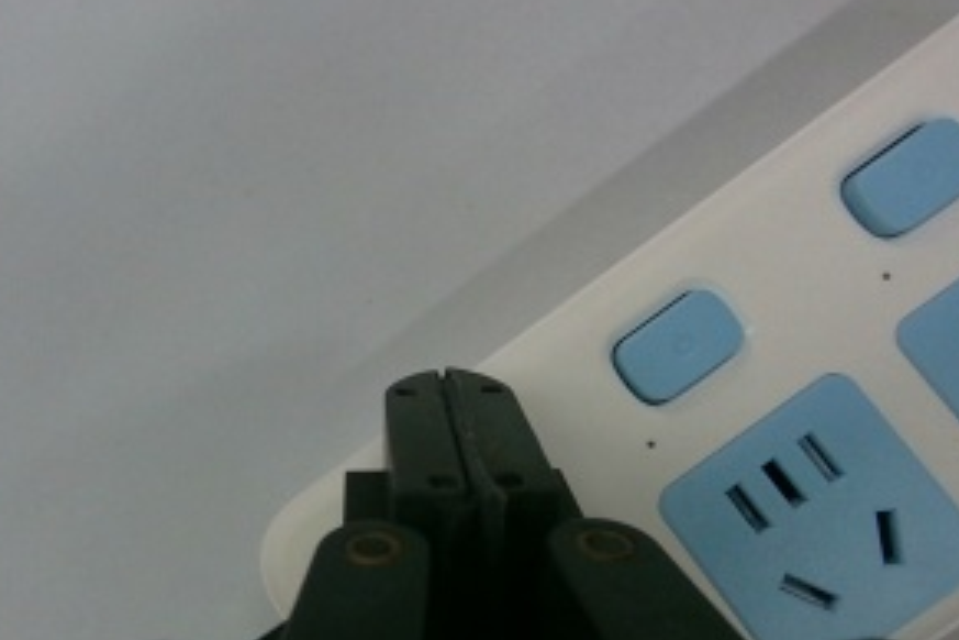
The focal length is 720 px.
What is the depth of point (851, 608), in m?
0.10
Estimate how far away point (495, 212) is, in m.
0.14
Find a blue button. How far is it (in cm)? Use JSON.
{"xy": [927, 169], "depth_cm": 10.4}
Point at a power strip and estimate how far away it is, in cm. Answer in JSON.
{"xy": [799, 390], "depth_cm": 10.5}
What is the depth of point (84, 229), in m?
0.15
